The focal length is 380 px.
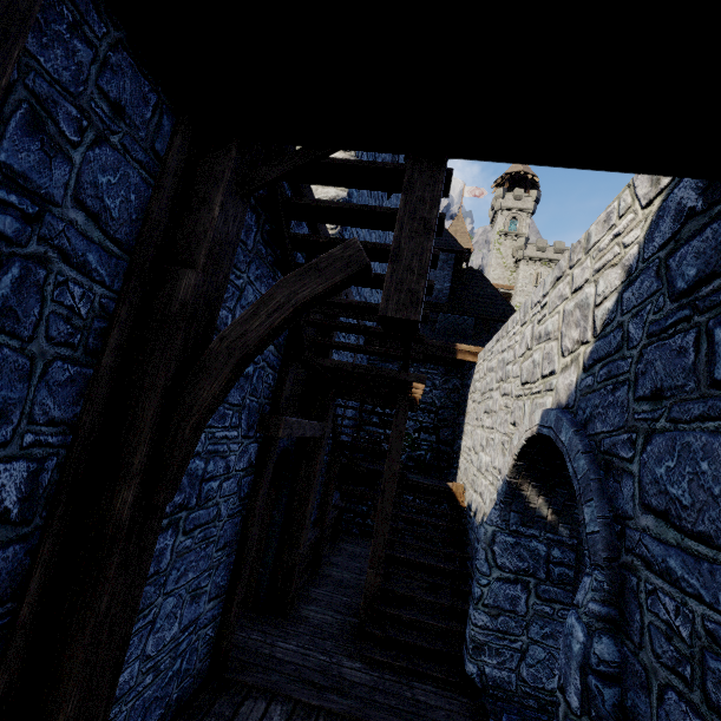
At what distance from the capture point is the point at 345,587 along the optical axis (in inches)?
313

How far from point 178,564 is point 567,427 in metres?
3.89

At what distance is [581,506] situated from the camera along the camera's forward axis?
3.16 metres

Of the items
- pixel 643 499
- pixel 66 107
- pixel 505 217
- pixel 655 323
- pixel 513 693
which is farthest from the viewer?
pixel 505 217

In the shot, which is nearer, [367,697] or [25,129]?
[25,129]

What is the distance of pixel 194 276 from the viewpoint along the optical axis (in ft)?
7.74

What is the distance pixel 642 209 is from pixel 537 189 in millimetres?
71837

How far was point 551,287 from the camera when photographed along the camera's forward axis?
17.1 ft

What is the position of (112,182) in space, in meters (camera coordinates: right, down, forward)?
(-1.33, -0.96, 2.02)

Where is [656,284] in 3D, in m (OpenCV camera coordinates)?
(2.19, -0.56, 2.76)

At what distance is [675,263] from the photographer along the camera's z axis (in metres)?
2.58

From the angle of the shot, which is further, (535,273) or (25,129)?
(535,273)

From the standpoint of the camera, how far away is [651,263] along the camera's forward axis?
287cm

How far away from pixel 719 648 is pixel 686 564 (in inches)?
15.0

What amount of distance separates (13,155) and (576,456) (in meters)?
4.20

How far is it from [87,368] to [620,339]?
3.84 m

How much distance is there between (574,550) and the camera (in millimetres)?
5443

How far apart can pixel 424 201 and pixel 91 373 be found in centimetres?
217

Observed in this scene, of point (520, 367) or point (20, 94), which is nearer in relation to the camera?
point (20, 94)

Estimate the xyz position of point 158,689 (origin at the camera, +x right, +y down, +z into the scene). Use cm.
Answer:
(-185, 303, 353)

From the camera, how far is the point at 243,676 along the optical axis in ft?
15.2

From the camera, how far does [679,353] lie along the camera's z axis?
2404 mm

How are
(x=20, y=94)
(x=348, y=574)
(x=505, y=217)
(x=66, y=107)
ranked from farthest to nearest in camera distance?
(x=505, y=217), (x=348, y=574), (x=66, y=107), (x=20, y=94)
